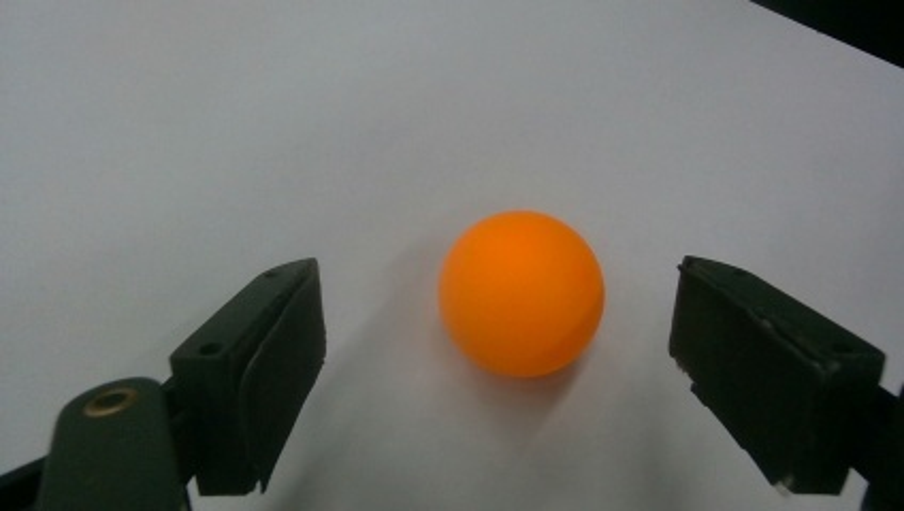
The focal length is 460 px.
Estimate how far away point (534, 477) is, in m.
0.108
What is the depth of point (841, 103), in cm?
21.0
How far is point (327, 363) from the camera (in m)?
0.118
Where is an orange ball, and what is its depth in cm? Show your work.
Pixel: (523, 286)
Edges: (440, 293), (604, 293)
Apparent size = 604 - 440 = 164 px
Real size ≈ 3.7 cm
Depth = focal length · real size / apparent size = 460 · 3.7 / 164 = 10.4 cm
